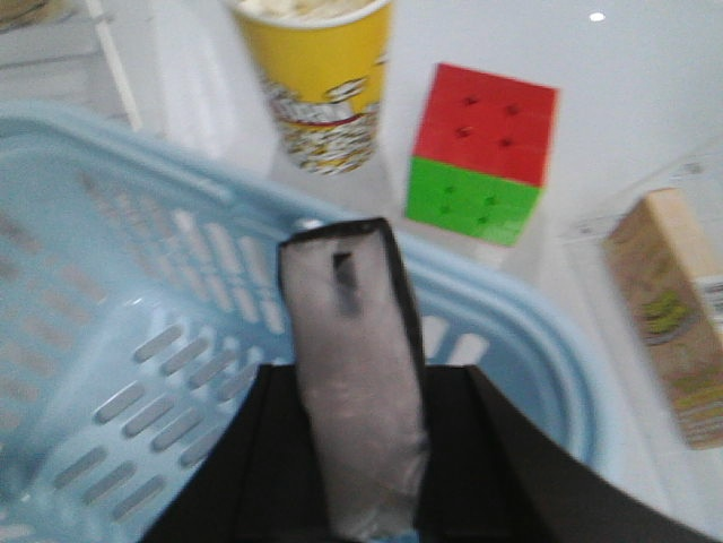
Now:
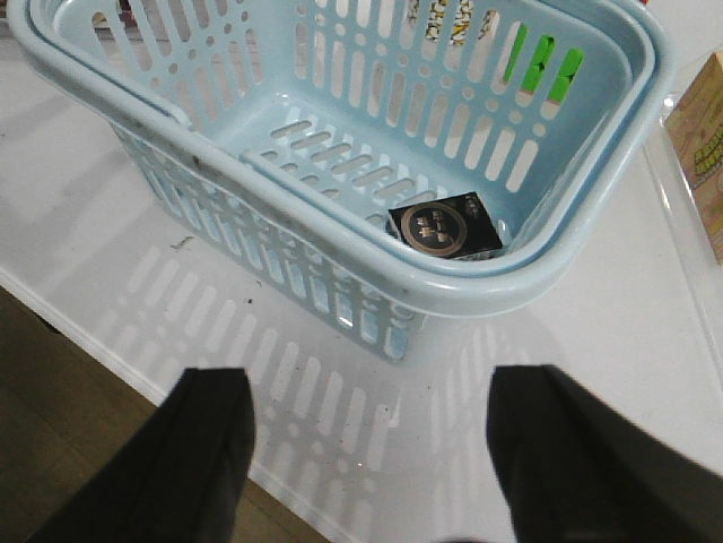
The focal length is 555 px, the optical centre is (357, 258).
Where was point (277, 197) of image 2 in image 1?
out of view
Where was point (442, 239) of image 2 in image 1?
hidden
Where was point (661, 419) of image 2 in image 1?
out of view
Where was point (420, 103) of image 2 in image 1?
hidden
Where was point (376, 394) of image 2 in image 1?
out of view
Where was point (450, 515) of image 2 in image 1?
out of view
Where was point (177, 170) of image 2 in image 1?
out of view
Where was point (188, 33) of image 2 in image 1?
out of view
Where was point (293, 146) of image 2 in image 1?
[163, 370]
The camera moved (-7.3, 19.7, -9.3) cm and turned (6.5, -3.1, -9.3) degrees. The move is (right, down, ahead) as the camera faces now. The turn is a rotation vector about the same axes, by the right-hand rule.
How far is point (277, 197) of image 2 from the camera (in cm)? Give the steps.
In image 1: out of view, so can't triangulate
Depth: about 23.2 cm
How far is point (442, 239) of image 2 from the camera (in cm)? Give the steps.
In image 1: hidden, so can't triangulate
Depth: about 40.3 cm
